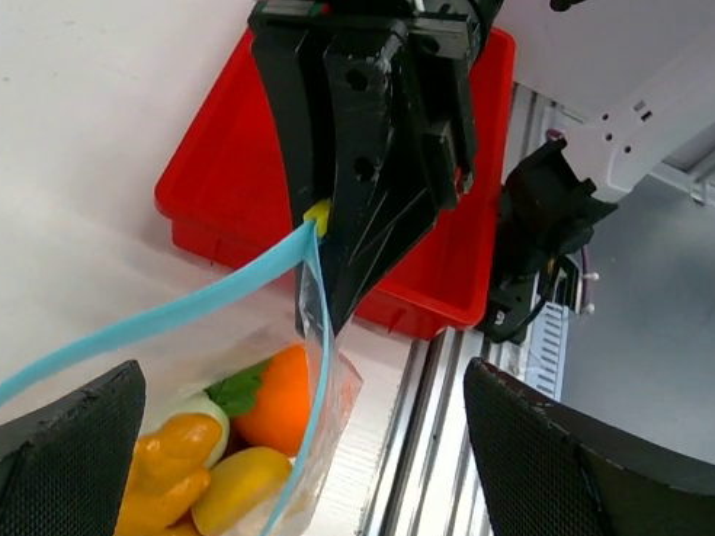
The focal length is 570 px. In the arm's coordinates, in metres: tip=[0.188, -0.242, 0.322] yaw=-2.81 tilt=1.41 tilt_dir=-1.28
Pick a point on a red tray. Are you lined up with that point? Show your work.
Red tray: pixel (221, 192)
Where the gripper would land if lowered vertically: (231, 502)
Error right in the image ~ -0.015 m
Error up in the image ~ 0.323 m
Image right, in the arm's axes = (cos(yaw), sin(yaw)) = (cos(-2.81), sin(-2.81)) = (-0.946, -0.326)
Image up, in the arm's axes = (-sin(yaw), cos(yaw)) = (0.326, -0.946)
Move = error right * image right + error up * image up = -0.015 * (-0.946, -0.326) + 0.323 * (0.326, -0.946) = (0.119, -0.301) m
Goal = tip + move = (0.188, -0.242) + (0.119, -0.301) = (0.307, -0.543) m
Length of the move = sqrt(0.119**2 + (-0.301)**2) = 0.324 m
Lined up (within 0.02 m)? 0.324 >= 0.02, so no
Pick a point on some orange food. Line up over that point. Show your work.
Orange food: pixel (276, 421)
Where the gripper would land if lowered vertically: (231, 502)
Error right in the image ~ 0.025 m
Error up in the image ~ 0.048 m
Image right, in the arm's axes = (cos(yaw), sin(yaw)) = (cos(-2.81), sin(-2.81)) = (-0.946, -0.326)
Image up, in the arm's axes = (-sin(yaw), cos(yaw)) = (0.326, -0.946)
Move = error right * image right + error up * image up = 0.025 * (-0.946, -0.326) + 0.048 * (0.326, -0.946) = (-0.008, -0.054) m
Goal = tip + move = (0.188, -0.242) + (-0.008, -0.054) = (0.180, -0.296) m
Length of the move = sqrt((-0.008)**2 + (-0.054)**2) = 0.055 m
Lined up before the move (within 0.02 m)? 0.055 >= 0.02, so no
